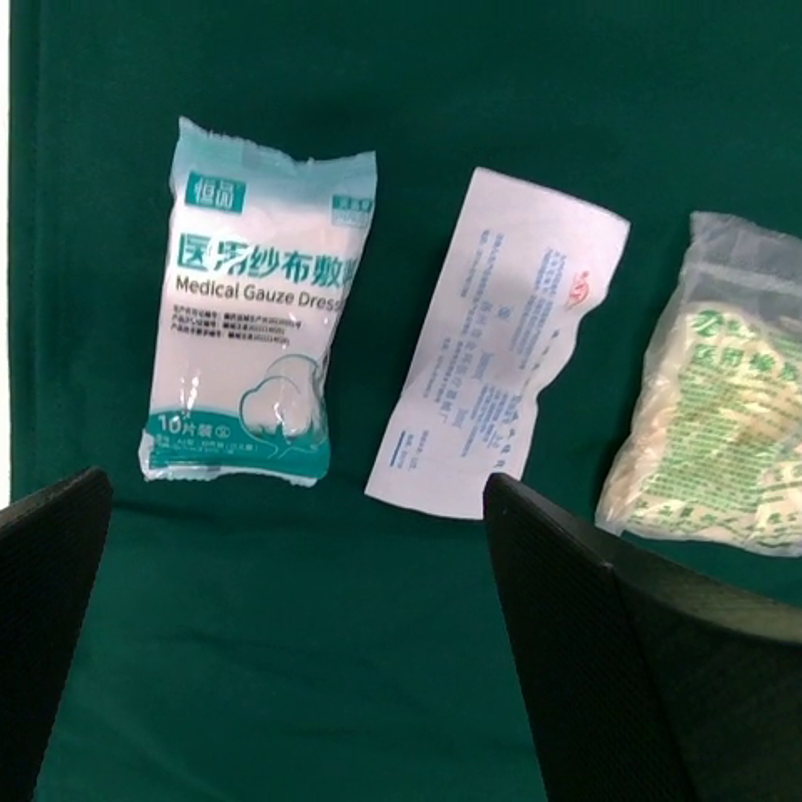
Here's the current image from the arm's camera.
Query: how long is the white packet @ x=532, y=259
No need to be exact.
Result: 5 in, roughly.
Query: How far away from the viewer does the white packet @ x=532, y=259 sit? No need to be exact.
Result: Around 8 in.
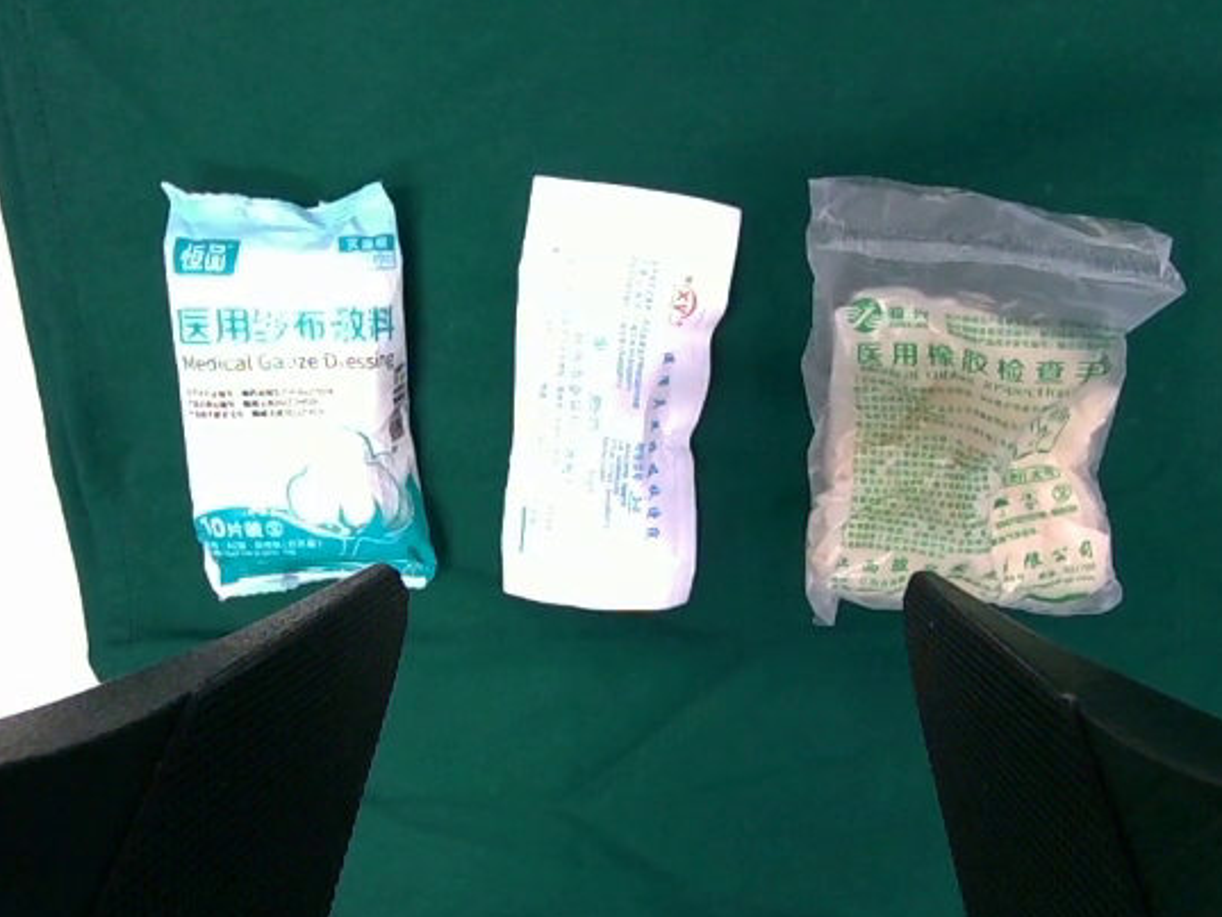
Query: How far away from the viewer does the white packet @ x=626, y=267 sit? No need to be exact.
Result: Around 9 in.
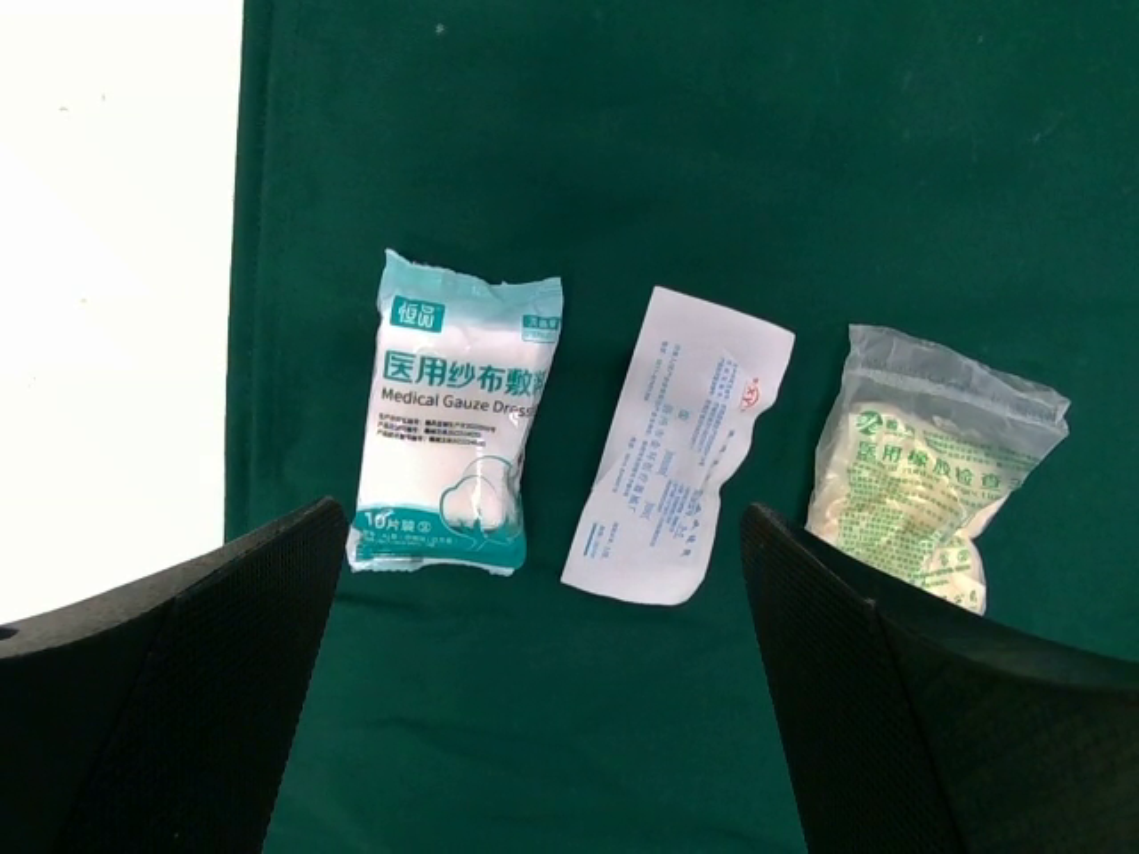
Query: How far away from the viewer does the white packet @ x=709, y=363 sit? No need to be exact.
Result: Around 9 in.
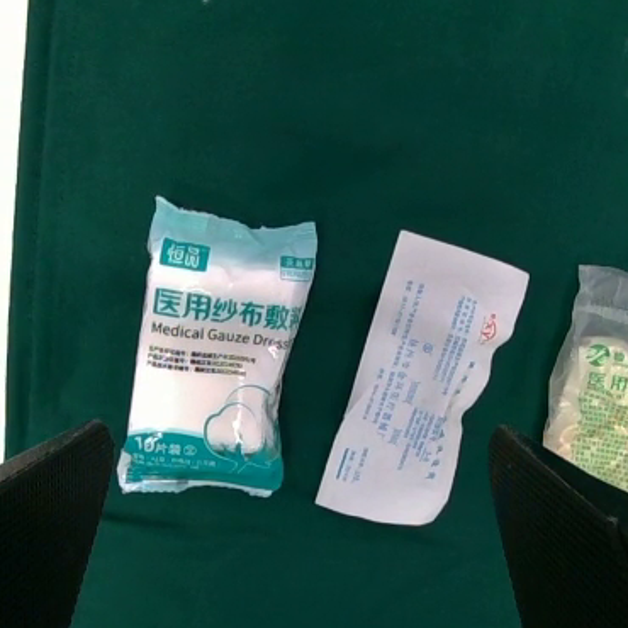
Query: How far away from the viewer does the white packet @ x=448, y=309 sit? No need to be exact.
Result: Around 10 in.
